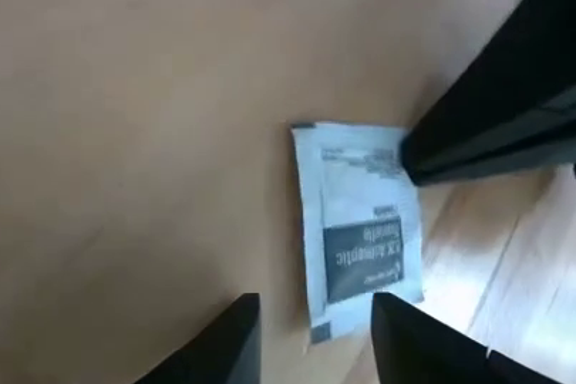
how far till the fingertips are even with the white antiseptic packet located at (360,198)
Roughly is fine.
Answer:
About 3 centimetres.
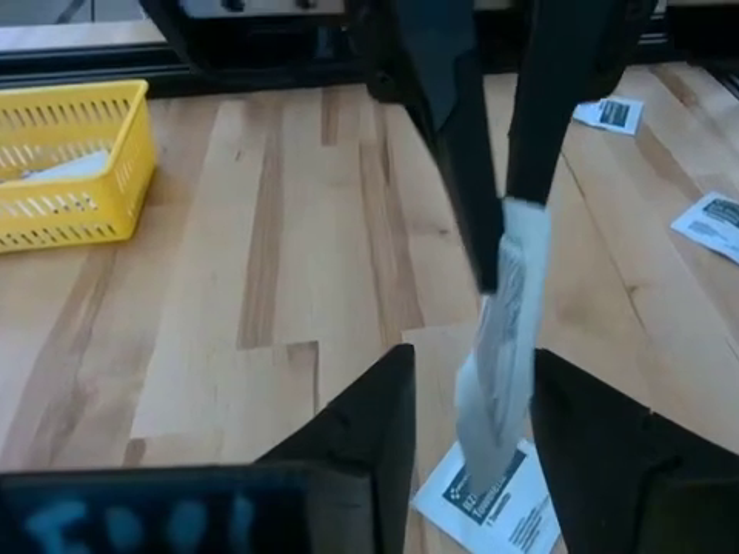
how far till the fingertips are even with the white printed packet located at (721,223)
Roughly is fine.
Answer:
About 22 centimetres.
